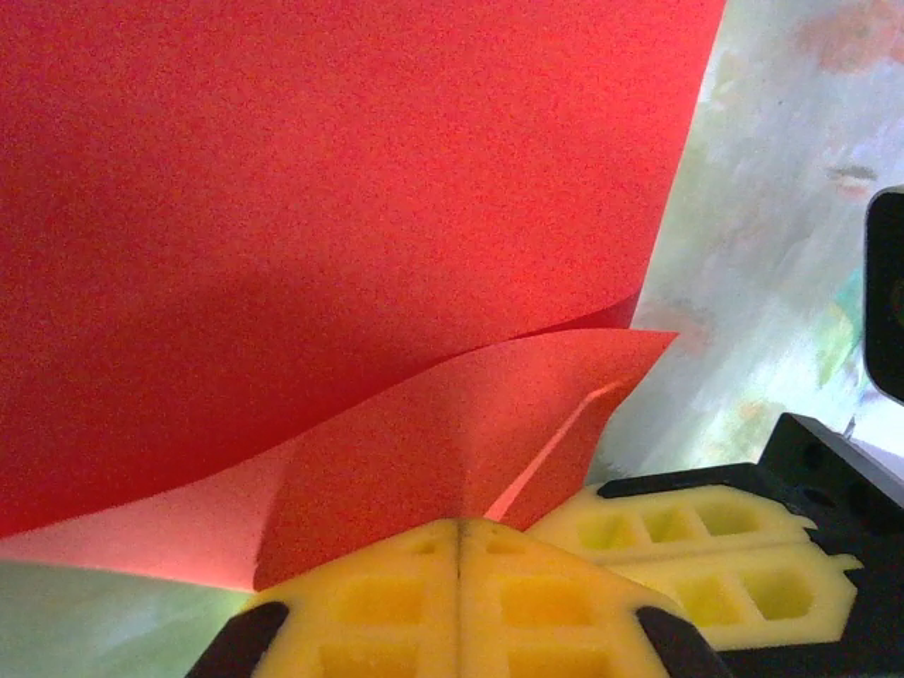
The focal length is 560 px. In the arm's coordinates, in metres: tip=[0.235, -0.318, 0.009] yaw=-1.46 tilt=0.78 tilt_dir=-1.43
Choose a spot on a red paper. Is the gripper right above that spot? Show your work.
Red paper: at (274, 205)
Spot straight below the gripper: (458, 512)
Offset right in the picture: about -0.027 m
Offset up in the picture: about 0.058 m
Picture right, in the arm's axes = (cos(yaw), sin(yaw)) = (cos(-1.46), sin(-1.46)) = (0.111, -0.994)
Picture up, in the arm's axes = (-sin(yaw), cos(yaw)) = (0.994, 0.111)
Move = offset right * picture right + offset up * picture up = -0.027 * (0.111, -0.994) + 0.058 * (0.994, 0.111) = (0.055, 0.033) m
Target = tip + move = (0.235, -0.318) + (0.055, 0.033) = (0.290, -0.285) m
Distance to move = sqrt(0.055^2 + 0.033^2) = 0.064 m
Lined up (within 0.02 m)? 0.064 >= 0.02, so no
